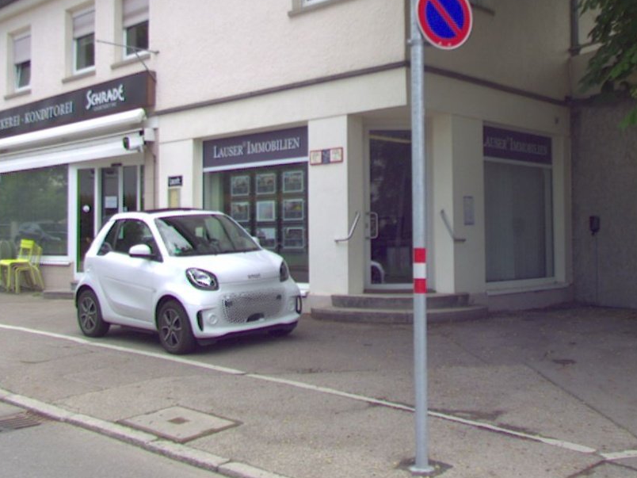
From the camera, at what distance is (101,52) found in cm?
1526

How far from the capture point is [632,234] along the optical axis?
39.8ft

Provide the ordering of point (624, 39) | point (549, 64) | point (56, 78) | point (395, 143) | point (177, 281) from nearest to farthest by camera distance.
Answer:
point (177, 281), point (624, 39), point (549, 64), point (395, 143), point (56, 78)

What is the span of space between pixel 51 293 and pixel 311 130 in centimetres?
761

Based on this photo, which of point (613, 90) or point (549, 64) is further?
point (549, 64)

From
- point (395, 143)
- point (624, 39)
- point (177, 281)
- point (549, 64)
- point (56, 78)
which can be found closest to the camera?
point (177, 281)

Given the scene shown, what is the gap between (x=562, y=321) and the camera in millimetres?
10434

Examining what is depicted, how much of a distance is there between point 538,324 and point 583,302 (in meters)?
3.31

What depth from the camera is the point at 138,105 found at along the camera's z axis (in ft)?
46.3

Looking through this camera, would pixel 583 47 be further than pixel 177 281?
Yes

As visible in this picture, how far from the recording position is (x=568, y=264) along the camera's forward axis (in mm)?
13202

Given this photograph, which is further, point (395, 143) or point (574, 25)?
point (395, 143)

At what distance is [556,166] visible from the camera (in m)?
13.2

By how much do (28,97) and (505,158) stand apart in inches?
426

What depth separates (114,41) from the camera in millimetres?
15061

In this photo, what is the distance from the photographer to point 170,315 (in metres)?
8.68

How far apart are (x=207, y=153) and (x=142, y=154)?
4.69ft

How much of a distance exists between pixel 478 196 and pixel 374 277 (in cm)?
188

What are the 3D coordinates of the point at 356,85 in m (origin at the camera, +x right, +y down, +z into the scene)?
(0.52, -2.03, 10.64)

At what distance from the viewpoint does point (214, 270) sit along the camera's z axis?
341 inches

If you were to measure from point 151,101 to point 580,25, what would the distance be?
7.66m

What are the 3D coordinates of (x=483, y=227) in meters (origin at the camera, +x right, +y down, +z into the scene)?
(2.38, -0.16, 11.30)

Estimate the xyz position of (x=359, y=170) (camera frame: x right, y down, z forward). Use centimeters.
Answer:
(58, -93, 1094)
